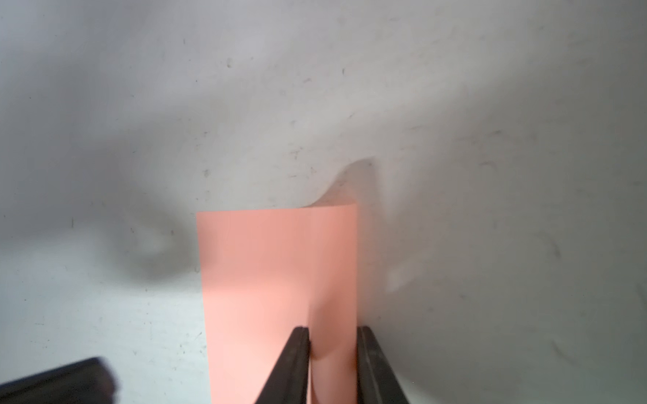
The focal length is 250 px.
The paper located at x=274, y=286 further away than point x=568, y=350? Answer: Yes
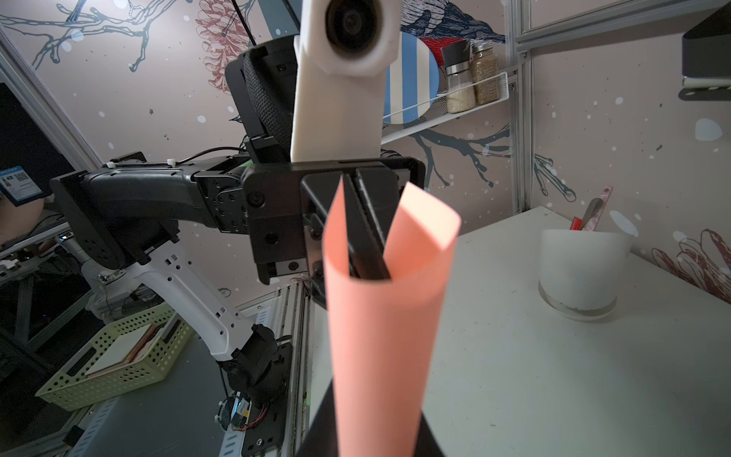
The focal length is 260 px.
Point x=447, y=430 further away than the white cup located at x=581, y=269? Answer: No
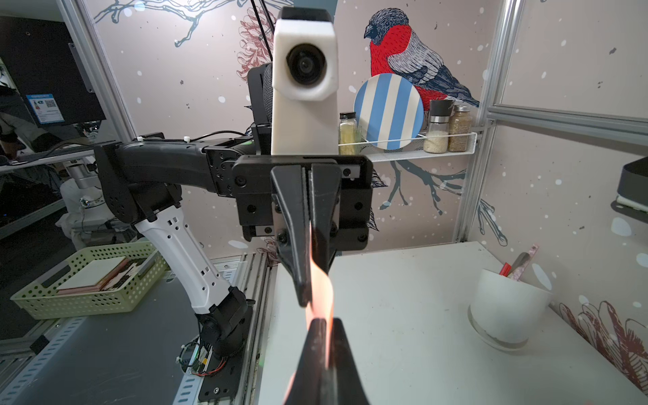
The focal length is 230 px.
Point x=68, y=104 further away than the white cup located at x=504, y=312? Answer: Yes
